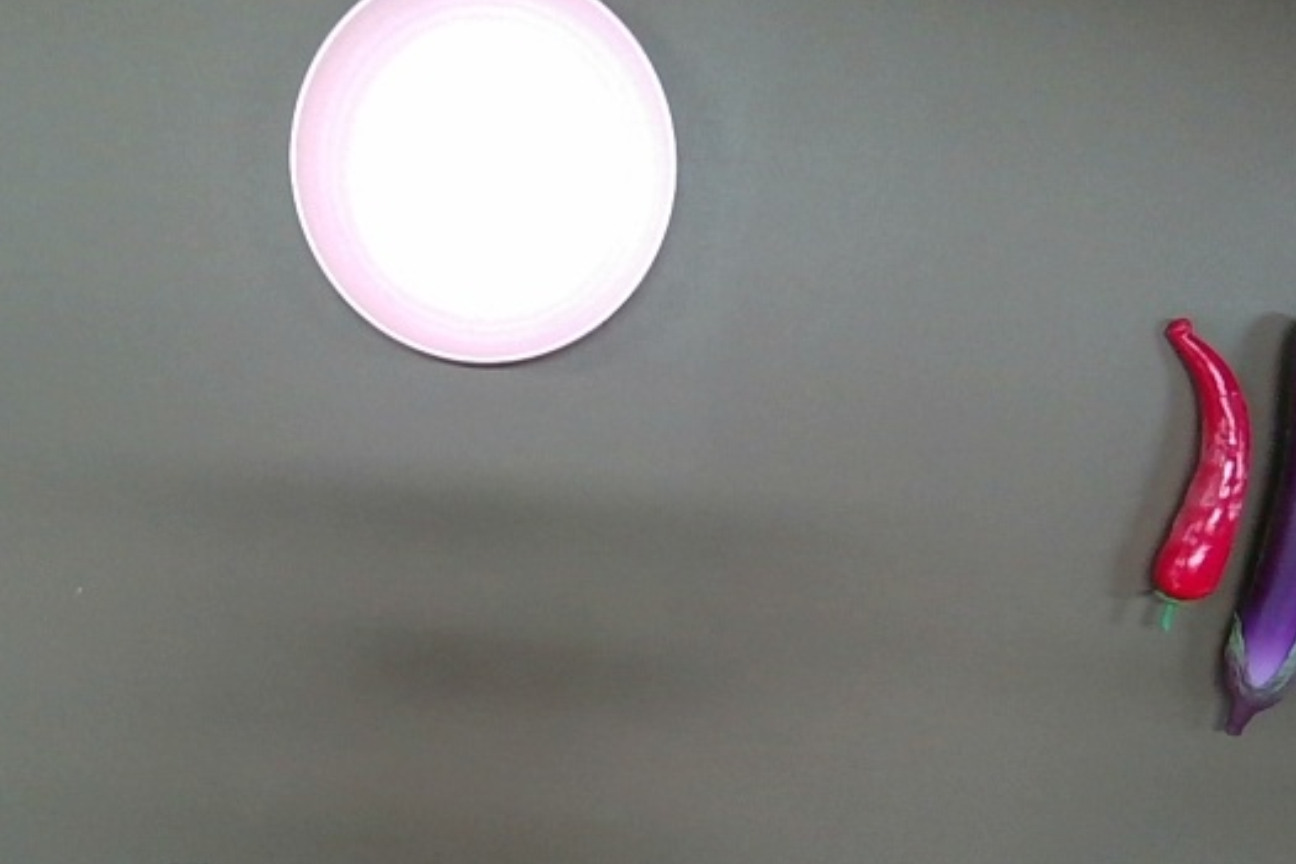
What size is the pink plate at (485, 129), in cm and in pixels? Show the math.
Real size ≈ 19.7 cm
Edge pixels: (342, 20), (623, 301)
Size in pixels = √((623 − 342)² + (301 − 20)²) = 397 px
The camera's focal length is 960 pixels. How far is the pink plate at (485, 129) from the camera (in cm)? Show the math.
Depth = focal length × real size / size in pixels = 960 × 19.7 / 397 = 47.6 cm
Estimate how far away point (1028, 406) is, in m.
0.546
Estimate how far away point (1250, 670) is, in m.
0.559
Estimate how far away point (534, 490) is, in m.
0.550
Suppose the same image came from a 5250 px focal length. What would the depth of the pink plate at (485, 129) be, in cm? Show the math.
Depth = focal length × real size / size in pixels = 5250 × 19.7 / 397 = 260.5 cm
